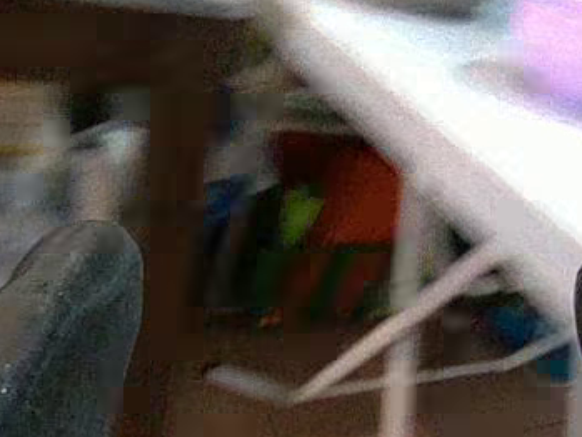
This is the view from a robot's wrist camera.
For the spot at pixel <52, 404> versus the spot at pixel <432, 135>, closer to the camera is the spot at pixel <52, 404>.
For the spot at pixel <299, 30> versus the spot at pixel <476, 70>, closer to the camera is the spot at pixel <476, 70>.
For the spot at pixel <446, 160> versus the spot at pixel <130, 294>, closer to the camera is the spot at pixel <130, 294>.
The distance from the camera to the spot at pixel <69, 309> is 7.5 cm.
Between the spot at pixel <52, 404> and the spot at pixel <130, 294>, the distance is 2.7 cm.
